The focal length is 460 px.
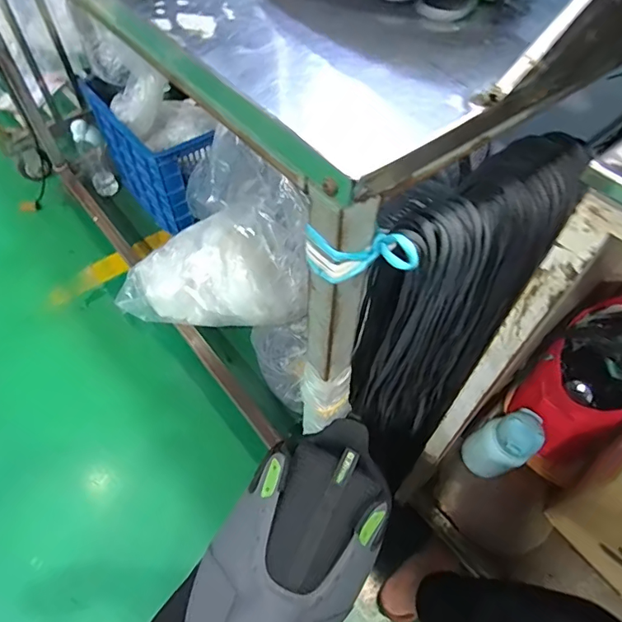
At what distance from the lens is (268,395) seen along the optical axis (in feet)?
3.461

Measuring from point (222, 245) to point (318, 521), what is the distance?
603 millimetres

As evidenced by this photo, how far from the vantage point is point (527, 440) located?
2.279ft

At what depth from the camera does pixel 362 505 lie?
44.2 cm

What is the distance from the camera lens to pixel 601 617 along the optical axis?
1.446 feet

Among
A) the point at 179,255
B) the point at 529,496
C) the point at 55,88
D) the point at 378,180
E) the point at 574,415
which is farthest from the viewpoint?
the point at 55,88

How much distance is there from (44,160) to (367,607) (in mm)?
1397

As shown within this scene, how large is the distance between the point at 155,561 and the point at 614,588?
0.820m

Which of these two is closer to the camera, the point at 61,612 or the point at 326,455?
the point at 326,455

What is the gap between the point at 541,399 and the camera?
28.29 inches

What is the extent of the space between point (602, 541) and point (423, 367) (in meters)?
0.452

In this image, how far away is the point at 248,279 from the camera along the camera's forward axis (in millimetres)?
884

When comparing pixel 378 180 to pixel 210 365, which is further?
pixel 210 365

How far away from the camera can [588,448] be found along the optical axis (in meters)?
0.820

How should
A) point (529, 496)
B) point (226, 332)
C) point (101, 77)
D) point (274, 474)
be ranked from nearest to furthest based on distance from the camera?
point (274, 474) → point (529, 496) → point (226, 332) → point (101, 77)

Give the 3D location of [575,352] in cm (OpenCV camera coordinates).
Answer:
(39.4, 6.1, 68.8)

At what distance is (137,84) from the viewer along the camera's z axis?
3.579 feet

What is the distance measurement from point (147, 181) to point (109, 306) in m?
0.348

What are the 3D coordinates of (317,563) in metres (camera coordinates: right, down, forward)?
(0.006, 0.229, 0.420)

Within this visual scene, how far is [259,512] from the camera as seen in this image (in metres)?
0.428

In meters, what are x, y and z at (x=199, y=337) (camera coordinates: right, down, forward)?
(-0.245, 0.058, 1.023)

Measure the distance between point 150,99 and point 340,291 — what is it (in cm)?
100.9
